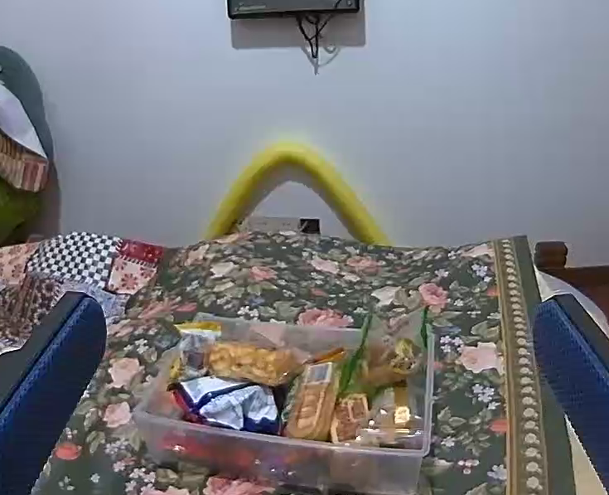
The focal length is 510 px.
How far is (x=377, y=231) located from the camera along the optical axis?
1706mm

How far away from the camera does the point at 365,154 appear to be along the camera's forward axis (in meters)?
1.605

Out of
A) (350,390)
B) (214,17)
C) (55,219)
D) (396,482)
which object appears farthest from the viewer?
(55,219)

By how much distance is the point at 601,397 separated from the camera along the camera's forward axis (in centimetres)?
8.9

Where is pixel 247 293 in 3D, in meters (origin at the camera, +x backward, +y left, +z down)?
(-0.713, 0.079, 0.066)

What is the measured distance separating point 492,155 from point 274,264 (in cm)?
101.4

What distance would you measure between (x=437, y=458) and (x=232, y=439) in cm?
19.1

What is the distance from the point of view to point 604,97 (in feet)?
4.619

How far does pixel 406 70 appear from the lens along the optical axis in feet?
4.819

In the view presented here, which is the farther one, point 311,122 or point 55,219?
point 55,219

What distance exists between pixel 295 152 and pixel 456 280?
971mm

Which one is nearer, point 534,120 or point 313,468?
point 313,468

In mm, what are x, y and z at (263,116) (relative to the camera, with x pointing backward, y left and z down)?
(-1596, 134, -415)

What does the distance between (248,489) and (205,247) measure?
60.0 centimetres

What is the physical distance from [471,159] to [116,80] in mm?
1220

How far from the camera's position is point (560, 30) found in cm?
133.8

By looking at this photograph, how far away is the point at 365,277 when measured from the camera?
2.821 ft

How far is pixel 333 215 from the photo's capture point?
171.5cm

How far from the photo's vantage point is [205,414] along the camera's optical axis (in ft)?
1.450

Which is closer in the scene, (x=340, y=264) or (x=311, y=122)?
(x=340, y=264)

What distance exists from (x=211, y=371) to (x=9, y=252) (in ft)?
3.260

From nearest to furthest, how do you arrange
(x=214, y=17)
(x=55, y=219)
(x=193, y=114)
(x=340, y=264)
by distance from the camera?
1. (x=340, y=264)
2. (x=214, y=17)
3. (x=193, y=114)
4. (x=55, y=219)

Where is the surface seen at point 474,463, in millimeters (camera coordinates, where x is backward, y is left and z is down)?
(-433, -154, 207)
